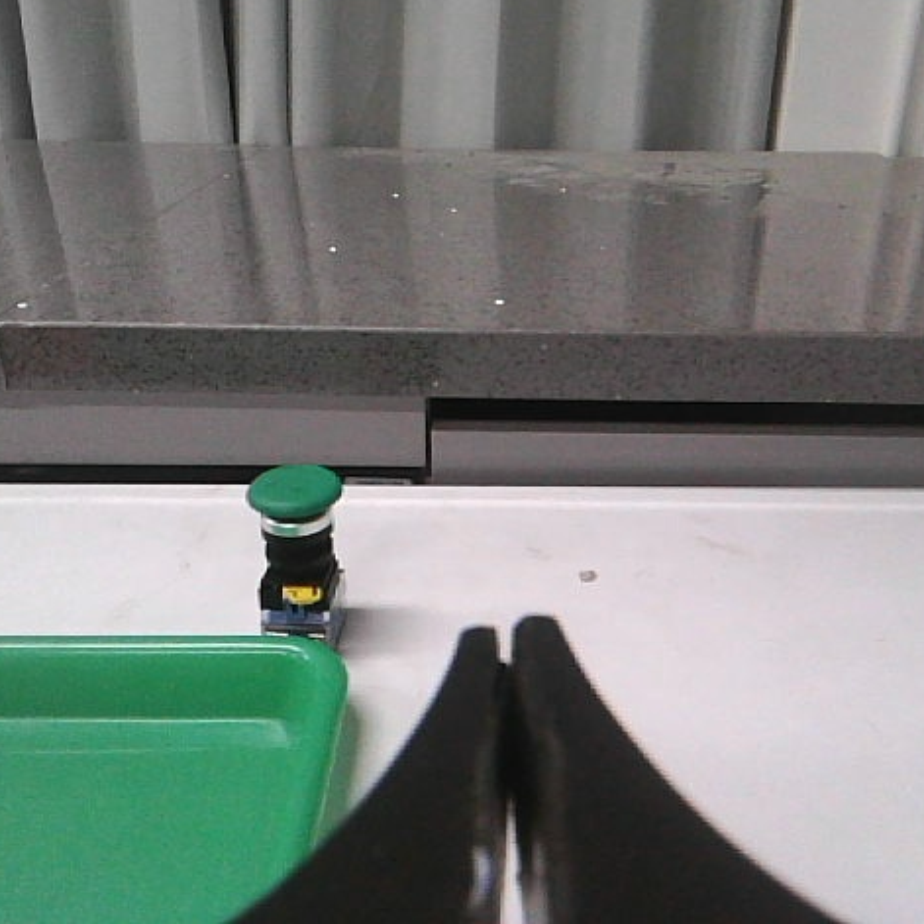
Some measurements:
**Teleop here, how wide is the green button at 291,493 so I can set the jaws (m)? A rough figure will do.**
Around 0.04 meters.

**What's the range from the camera to the green button at 291,493 (m)? A rough figure will do.**
Around 0.39 meters.

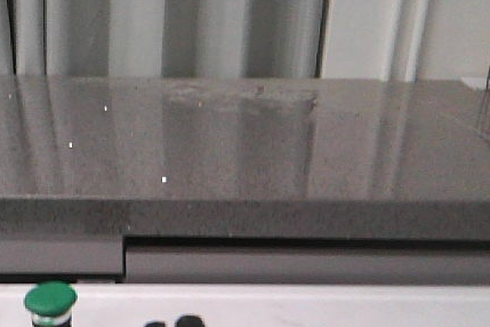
**What's the range from the camera to the green button at 50,300 (m)? A rough figure will do.**
Around 0.41 meters.

